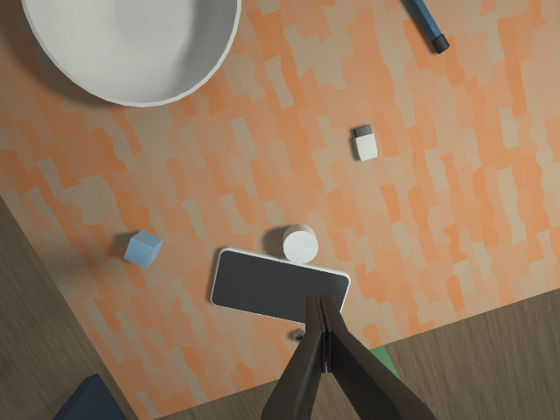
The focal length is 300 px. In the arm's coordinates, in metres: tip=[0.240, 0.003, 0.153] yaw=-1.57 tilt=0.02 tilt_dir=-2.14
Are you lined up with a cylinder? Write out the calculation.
Cylinder: pixel (299, 243)
Where the gripper would land: (300, 233)
Offset right in the picture ≈ -0.001 m
Offset up in the picture ≈ -0.010 m
Picture right, in the arm's axes = (cos(yaw), sin(yaw)) = (cos(-1.57), sin(-1.57)) = (0.001, -1.000)
Picture up, in the arm's axes = (-sin(yaw), cos(yaw)) = (1.000, 0.001)
Move = offset right × picture right + offset up × picture up = -0.001 × (0.001, -1.000) + (-0.010) × (1.000, 0.001) = (-0.010, 0.001) m
Target = tip + move = (0.240, 0.003) + (-0.010, 0.001) = (0.230, 0.004) m
Distance to move = √((-0.010)² + 0.001²) = 0.010 m
Lined up (within 0.02 m)? 0.010 < 0.02, so yes
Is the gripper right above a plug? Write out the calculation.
Plug: pixel (365, 143)
Where the gripper would land: (300, 233)
Offset right in the picture ≈ 0.064 m
Offset up in the picture ≈ 0.082 m
Picture right, in the arm's axes = (cos(yaw), sin(yaw)) = (cos(-1.57), sin(-1.57)) = (0.001, -1.000)
Picture up, in the arm's axes = (-sin(yaw), cos(yaw)) = (1.000, 0.001)
Move = offset right × picture right + offset up × picture up = 0.064 × (0.001, -1.000) + 0.082 × (1.000, 0.001) = (0.082, -0.064) m
Target = tip + move = (0.240, 0.003) + (0.082, -0.064) = (0.322, -0.061) m
Distance to move = √(0.082² + (-0.064)²) = 0.104 m
Lined up (within 0.02 m)? 0.104 ≥ 0.02, so no
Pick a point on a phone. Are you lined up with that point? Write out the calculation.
Phone: pixel (272, 284)
Where the gripper would land: (300, 233)
Offset right in the picture ≈ -0.029 m
Offset up in the picture ≈ -0.061 m
Picture right, in the arm's axes = (cos(yaw), sin(yaw)) = (cos(-1.57), sin(-1.57)) = (0.001, -1.000)
Picture up, in the arm's axes = (-sin(yaw), cos(yaw)) = (1.000, 0.001)
Move = offset right × picture right + offset up × picture up = -0.029 × (0.001, -1.000) + (-0.061) × (1.000, 0.001) = (-0.061, 0.029) m
Target = tip + move = (0.240, 0.003) + (-0.061, 0.029) = (0.179, 0.032) m
Distance to move = √((-0.061)² + 0.029²) = 0.068 m
Lined up (within 0.02 m)? 0.068 ≥ 0.02, so no
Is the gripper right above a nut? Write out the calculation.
Nut: pixel (296, 332)
Where the gripper would land: (300, 233)
Offset right in the picture ≈ -0.005 m
Offset up in the picture ≈ -0.121 m
Picture right, in the arm's axes = (cos(yaw), sin(yaw)) = (cos(-1.57), sin(-1.57)) = (0.001, -1.000)
Picture up, in the arm's axes = (-sin(yaw), cos(yaw)) = (1.000, 0.001)
Move = offset right × picture right + offset up × picture up = -0.005 × (0.001, -1.000) + (-0.121) × (1.000, 0.001) = (-0.121, 0.005) m
Target = tip + move = (0.240, 0.003) + (-0.121, 0.005) = (0.119, 0.008) m
Distance to move = √((-0.121)² + 0.005²) = 0.121 m
Lined up (within 0.02 m)? 0.121 ≥ 0.02, so no
